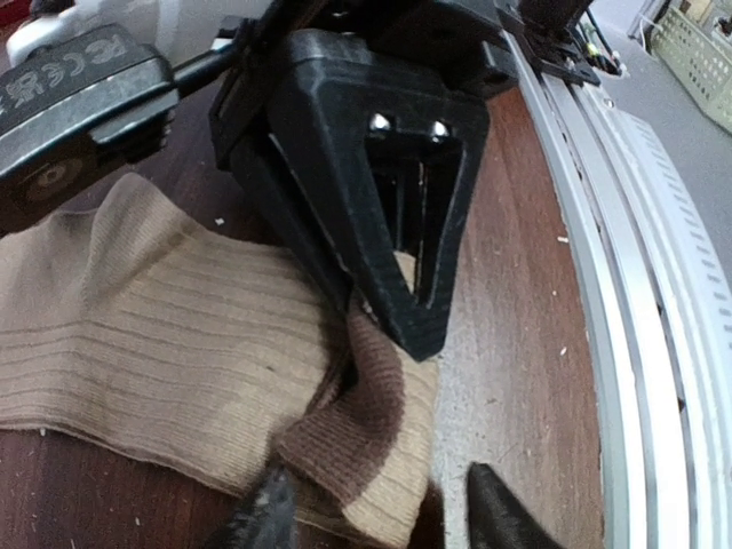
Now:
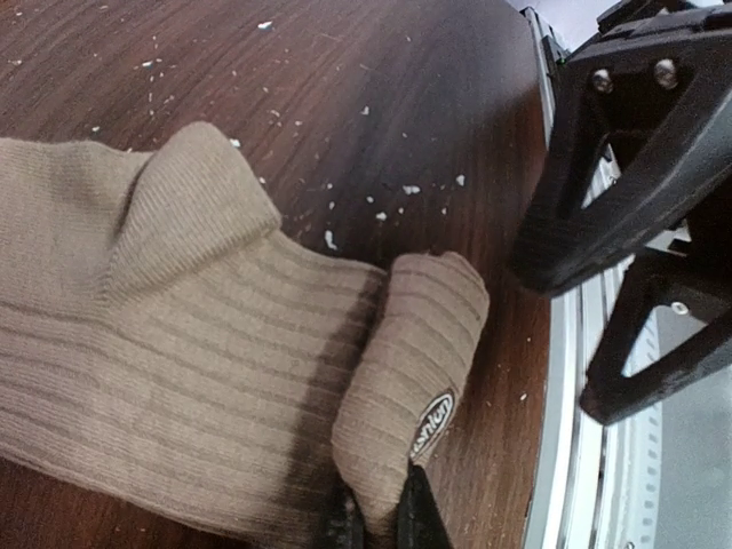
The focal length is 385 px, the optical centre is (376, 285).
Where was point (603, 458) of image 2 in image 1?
[679, 384]
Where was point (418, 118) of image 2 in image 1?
hidden
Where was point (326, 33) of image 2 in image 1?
hidden
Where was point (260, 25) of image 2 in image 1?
hidden
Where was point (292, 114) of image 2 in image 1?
hidden
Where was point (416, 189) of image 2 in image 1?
hidden
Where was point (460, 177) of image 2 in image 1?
hidden
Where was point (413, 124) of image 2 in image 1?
hidden
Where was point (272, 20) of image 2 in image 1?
hidden
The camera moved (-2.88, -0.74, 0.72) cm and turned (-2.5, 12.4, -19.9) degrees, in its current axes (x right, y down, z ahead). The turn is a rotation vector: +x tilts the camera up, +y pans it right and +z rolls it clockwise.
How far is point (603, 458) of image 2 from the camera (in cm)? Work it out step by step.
Match in image 1: (679, 384)
Lens distortion: too large to triangulate
Depth ≈ 15.9 cm
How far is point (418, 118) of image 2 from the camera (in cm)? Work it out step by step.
Match in image 1: hidden, so can't triangulate
Depth ≈ 17.0 cm
